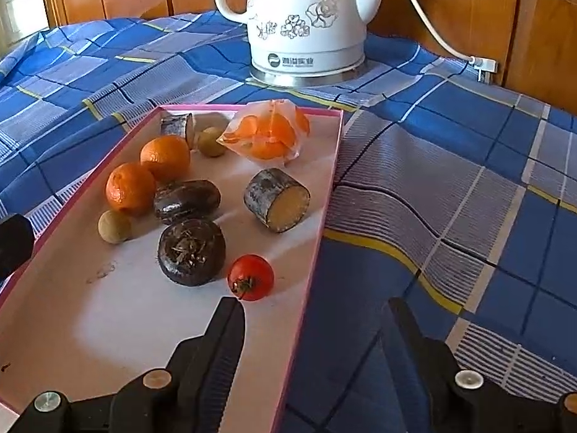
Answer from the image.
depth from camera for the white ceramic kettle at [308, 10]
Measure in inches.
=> Close to 15.0 inches.
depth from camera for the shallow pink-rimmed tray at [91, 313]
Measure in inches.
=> Close to 8.1 inches.
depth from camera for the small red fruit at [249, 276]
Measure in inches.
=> Close to 7.9 inches.
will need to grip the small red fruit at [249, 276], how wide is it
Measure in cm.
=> Around 2.6 centimeters, I'd say.
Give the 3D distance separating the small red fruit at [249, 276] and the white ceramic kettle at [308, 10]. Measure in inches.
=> I'd say 12.2 inches.
